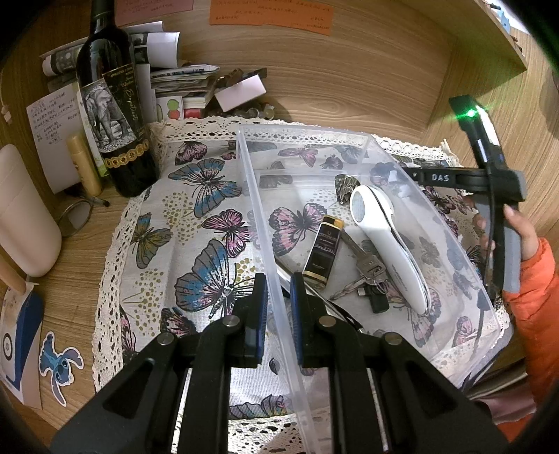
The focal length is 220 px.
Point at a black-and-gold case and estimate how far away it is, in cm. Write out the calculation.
Location: (321, 251)
Opposite edges: (313, 245), (336, 254)
Size in pixels = √((336 - 313)² + (254 - 245)²) = 25 px
Actual size ≈ 2.2 cm
Distance = focal length × actual size / size in pixels = 220 × 2.2 / 25 = 19.4 cm
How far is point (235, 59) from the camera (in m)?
0.279
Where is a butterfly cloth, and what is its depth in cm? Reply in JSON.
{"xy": [196, 224], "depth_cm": 20.2}
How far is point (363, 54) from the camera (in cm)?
28.8
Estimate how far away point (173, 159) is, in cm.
26.5
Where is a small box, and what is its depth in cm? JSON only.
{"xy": [238, 91], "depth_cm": 26.6}
